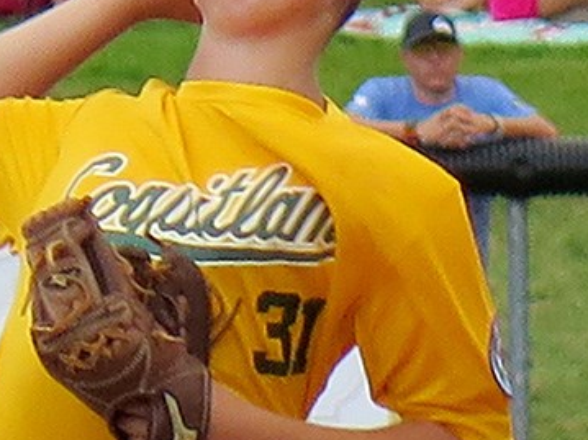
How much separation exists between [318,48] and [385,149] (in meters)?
0.26

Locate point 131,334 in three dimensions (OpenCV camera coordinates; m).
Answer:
(-0.18, 0.13, 6.07)

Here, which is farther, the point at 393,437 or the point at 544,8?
the point at 544,8

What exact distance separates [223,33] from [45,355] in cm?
81

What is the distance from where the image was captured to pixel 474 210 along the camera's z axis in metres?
18.9

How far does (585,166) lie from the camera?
61.8 ft

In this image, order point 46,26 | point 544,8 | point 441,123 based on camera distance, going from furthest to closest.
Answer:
point 544,8, point 441,123, point 46,26

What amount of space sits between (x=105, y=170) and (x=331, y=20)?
1.23ft

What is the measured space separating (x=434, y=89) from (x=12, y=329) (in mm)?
12633

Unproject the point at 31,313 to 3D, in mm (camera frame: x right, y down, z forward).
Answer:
(-299, 107, 6297)

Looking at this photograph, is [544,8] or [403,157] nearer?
[403,157]

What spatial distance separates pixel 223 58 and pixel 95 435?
519mm

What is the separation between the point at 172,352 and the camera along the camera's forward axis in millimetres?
6156

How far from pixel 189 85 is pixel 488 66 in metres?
23.6

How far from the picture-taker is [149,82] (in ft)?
23.7

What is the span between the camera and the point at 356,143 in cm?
677

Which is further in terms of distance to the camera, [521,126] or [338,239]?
[521,126]

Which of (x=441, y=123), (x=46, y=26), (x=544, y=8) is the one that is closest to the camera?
(x=46, y=26)

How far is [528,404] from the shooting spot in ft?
60.7

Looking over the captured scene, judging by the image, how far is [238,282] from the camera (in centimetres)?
662

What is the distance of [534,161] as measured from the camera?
1882 centimetres

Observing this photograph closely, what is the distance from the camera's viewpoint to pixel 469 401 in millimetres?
6722

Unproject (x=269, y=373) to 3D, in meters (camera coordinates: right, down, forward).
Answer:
(-0.03, 0.19, 6.71)
